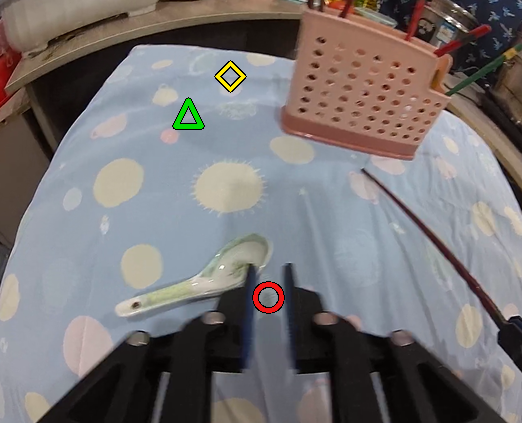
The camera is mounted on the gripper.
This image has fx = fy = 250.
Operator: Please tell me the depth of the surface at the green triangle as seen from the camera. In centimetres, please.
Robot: Approx. 27.0 centimetres.
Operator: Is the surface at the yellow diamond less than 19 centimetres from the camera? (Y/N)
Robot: N.
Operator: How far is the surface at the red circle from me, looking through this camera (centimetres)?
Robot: Approx. 17.5 centimetres.
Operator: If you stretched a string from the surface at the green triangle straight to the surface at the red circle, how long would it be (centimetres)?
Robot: Approx. 22.2 centimetres.
